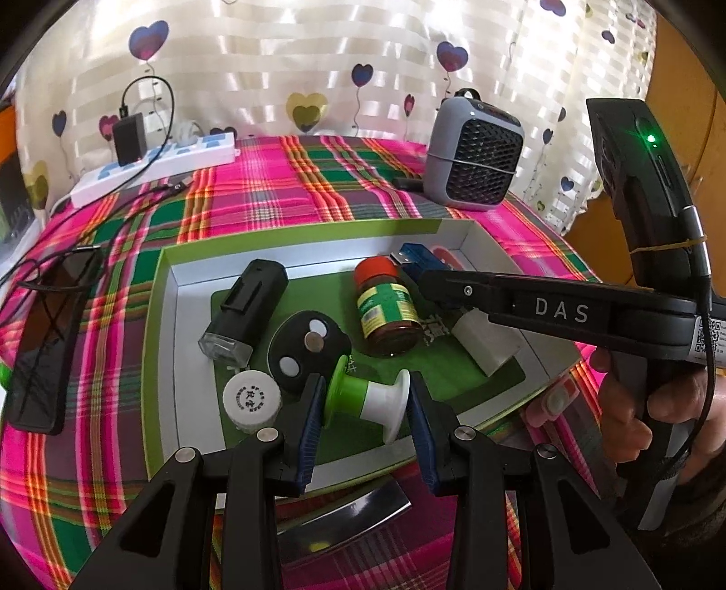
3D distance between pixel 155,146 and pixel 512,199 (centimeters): 59.0
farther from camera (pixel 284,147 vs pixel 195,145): pixel 284,147
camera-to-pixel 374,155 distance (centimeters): 38.1
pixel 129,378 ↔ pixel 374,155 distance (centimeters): 40.9
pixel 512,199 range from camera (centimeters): 39.1
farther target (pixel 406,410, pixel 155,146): pixel 155,146
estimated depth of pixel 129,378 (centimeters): 11.6
